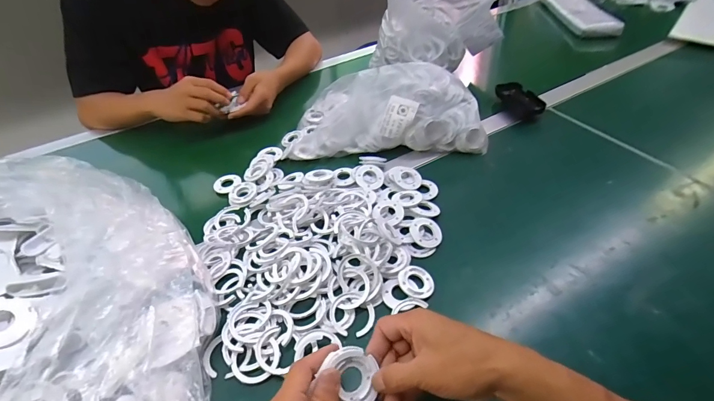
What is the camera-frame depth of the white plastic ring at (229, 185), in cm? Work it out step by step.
Opposite edges: (216, 192), (237, 175)
Real size across the line of sight ~ 4.5 cm
Size in pixels = sqrt((237 - 216)**2 + (192 - 175)**2) = 27 px
Focal length ~ 370 px
Distance = focal length * real size / size in pixels = 370 * 4.5 / 27 = 61.7 cm
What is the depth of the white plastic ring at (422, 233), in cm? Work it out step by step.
Opposite edges: (409, 232), (441, 232)
Real size across the line of sight ~ 4.4 cm
Size in pixels = 441 - 409 = 32 px
Distance = focal length * real size / size in pixels = 370 * 4.4 / 32 = 50.9 cm
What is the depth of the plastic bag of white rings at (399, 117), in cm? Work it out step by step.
Opposite edges: (289, 148), (488, 140)
Real size across the line of sight ~ 35.6 cm
Size in pixels = sqrt((488 - 289)**2 + (148 - 140)**2) = 199 px
Distance = focal length * real size / size in pixels = 370 * 35.6 / 199 = 66.2 cm
